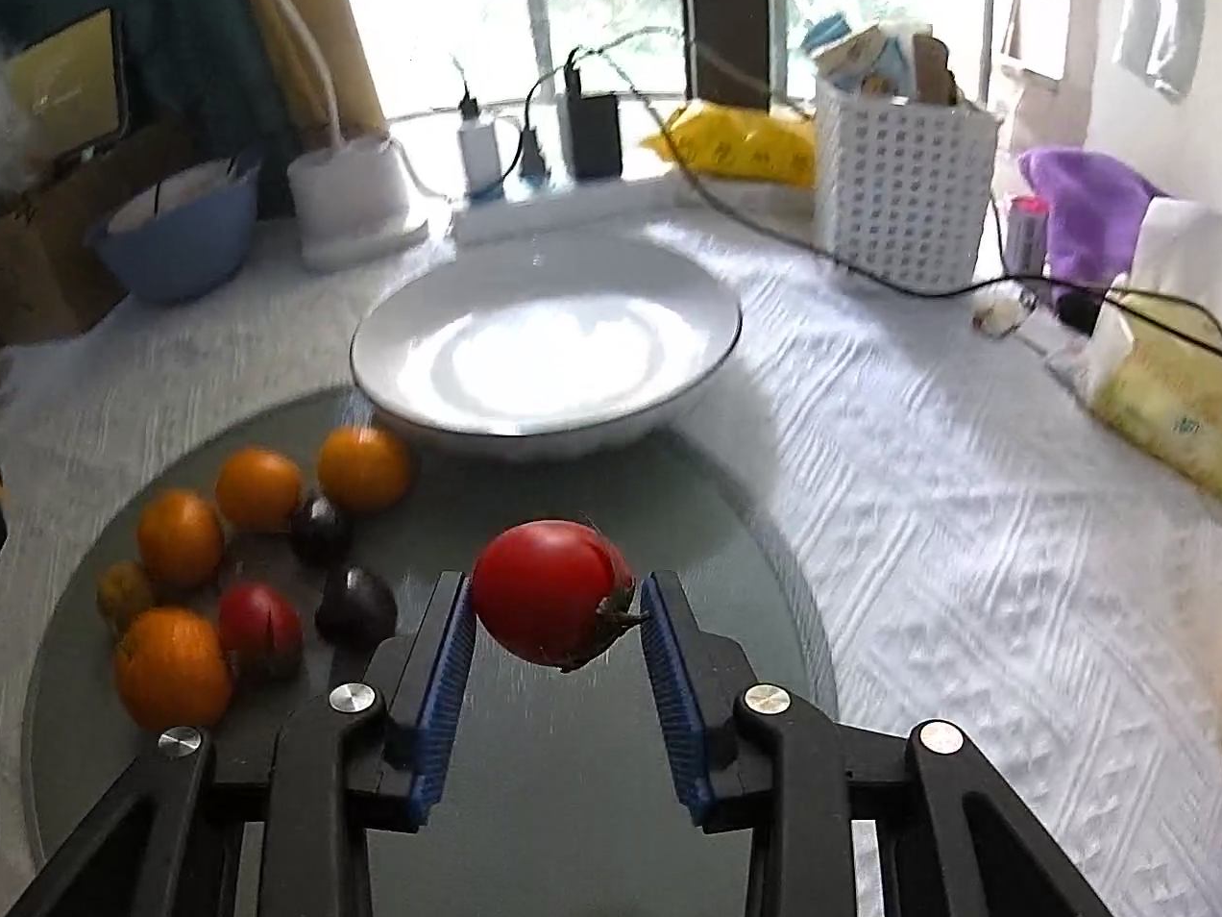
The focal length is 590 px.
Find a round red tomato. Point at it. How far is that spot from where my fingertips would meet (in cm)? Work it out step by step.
Where the fingertips would meet: pixel (559, 593), depth ≈ 12.9 cm
Round red tomato: pixel (549, 592), depth ≈ 10.5 cm
Forward = object depth - fingertip depth = 10.5 - 12.9 = -2.4 cm
Right of the fingertips ≈ -0.2 cm
Down from the fingertips ≈ -0.7 cm
Total distance = sqrt(forward^2 + right^2 + down^2) = sqrt((-2.4)^2 + (-0.2)^2 + (-0.7)^2) = 2.5 cm
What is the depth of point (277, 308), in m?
0.37
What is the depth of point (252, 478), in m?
0.21
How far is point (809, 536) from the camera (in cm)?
19.2
